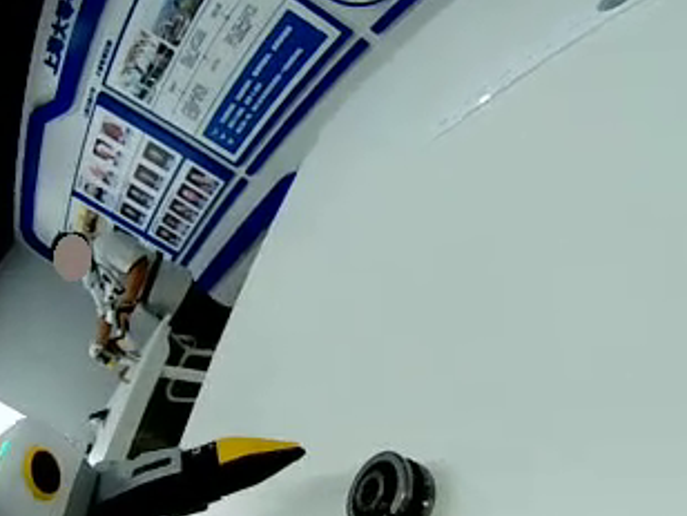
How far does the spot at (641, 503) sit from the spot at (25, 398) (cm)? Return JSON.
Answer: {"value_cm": 460}
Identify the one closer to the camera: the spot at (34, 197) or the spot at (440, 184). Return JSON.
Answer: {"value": "spot at (440, 184)"}
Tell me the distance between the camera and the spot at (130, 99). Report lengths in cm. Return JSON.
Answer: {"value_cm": 257}
